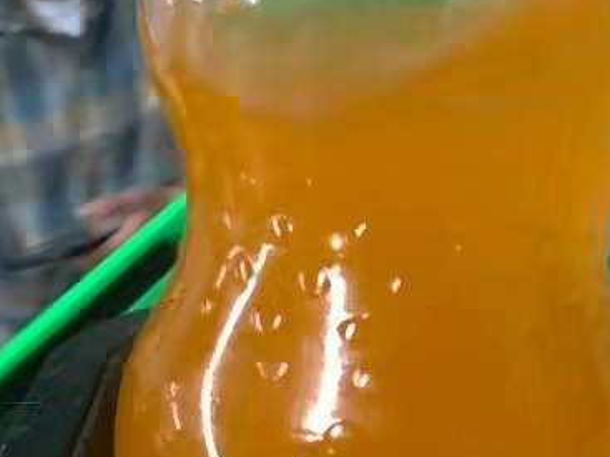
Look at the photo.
How much distance separates the camera from point column 248, row 180, in inches? Number only.
Answer:
3
Is point column 24, row 206 or point column 186, row 393 the nearer one?
Answer:
point column 186, row 393
Is point column 112, row 25 more in the foreground than point column 368, row 383?
Answer:
no
What is the direct line distance between point column 295, row 289 and point column 24, row 206, in inches? Number only.
Answer:
37
